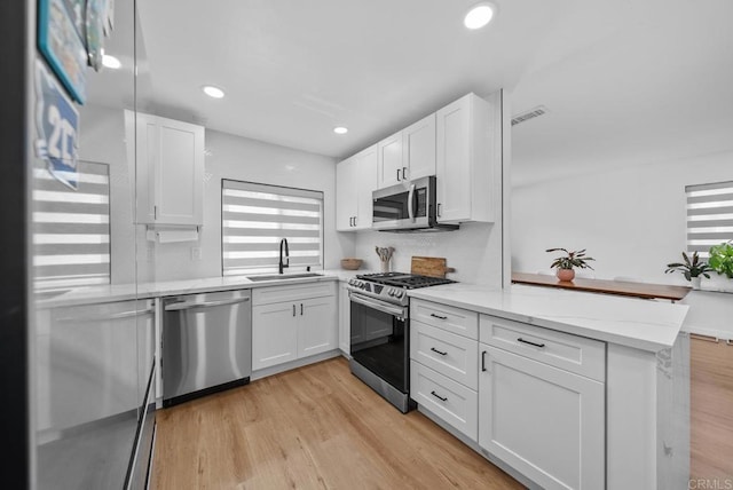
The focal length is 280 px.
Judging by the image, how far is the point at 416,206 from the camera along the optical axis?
8.02 feet

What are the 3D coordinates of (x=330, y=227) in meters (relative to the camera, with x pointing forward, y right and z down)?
(3.77, -0.49, -0.24)

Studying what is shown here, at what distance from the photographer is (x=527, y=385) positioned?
4.69 feet

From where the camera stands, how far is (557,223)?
18.1 feet

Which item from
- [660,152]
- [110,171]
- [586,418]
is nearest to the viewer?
[110,171]

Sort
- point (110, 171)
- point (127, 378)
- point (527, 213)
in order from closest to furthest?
1. point (110, 171)
2. point (127, 378)
3. point (527, 213)

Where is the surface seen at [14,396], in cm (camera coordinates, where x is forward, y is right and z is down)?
(25, -32, 14)

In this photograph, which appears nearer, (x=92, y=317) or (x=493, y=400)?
(x=92, y=317)

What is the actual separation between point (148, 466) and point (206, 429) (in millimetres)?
908

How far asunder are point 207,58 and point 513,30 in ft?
6.25

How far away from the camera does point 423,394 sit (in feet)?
6.66

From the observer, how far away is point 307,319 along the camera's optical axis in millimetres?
2867

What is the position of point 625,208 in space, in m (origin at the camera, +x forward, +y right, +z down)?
(4.64, 4.34, -0.60)

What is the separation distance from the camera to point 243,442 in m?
1.82

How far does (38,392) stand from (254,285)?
2346mm

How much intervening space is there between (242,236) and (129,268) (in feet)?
7.91

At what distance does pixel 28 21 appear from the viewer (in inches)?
10.1

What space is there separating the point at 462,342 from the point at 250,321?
1833 millimetres

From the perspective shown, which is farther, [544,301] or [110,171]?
[544,301]

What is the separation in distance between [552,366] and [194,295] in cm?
248

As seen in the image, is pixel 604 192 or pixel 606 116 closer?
pixel 606 116

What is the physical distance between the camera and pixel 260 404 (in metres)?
2.23

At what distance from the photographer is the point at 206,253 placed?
2.88m
